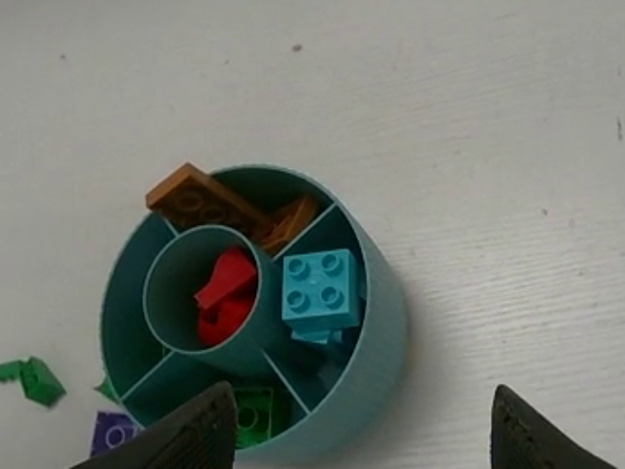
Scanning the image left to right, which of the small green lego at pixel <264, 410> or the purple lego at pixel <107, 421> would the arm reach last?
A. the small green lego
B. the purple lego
A
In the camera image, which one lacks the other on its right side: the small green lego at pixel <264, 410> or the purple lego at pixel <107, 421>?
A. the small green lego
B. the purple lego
A
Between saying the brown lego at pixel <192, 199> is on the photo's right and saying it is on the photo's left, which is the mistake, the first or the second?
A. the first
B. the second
A
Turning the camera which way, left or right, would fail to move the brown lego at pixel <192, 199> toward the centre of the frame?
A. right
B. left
A
